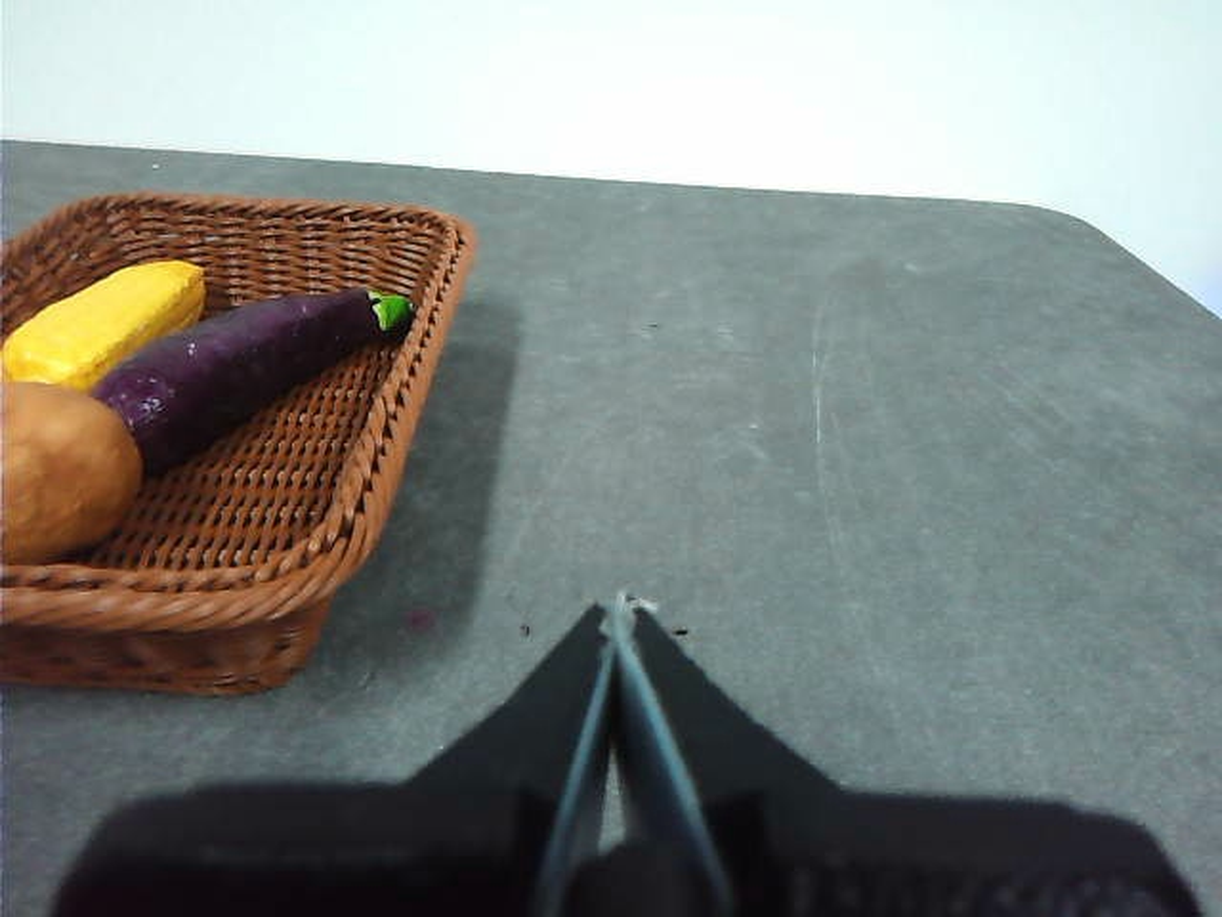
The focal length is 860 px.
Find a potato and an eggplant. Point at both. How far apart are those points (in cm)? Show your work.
Potato: at (73, 472), depth ~ 25.0 cm
Eggplant: at (188, 386), depth ~ 30.6 cm
Gap in the image plane ~ 3.0 cm
Depth gap = 30.6 - 25.0 = 5.6 cm
Total distance = sqrt(gap in the image plane**2 + depth gap**2) = sqrt(3.0**2 + 5.6**2) = 6.4 cm
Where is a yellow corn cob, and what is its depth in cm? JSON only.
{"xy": [86, 333], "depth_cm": 32.2}
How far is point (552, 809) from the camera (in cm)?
7.5
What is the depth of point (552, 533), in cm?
32.9
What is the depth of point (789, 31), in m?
0.648
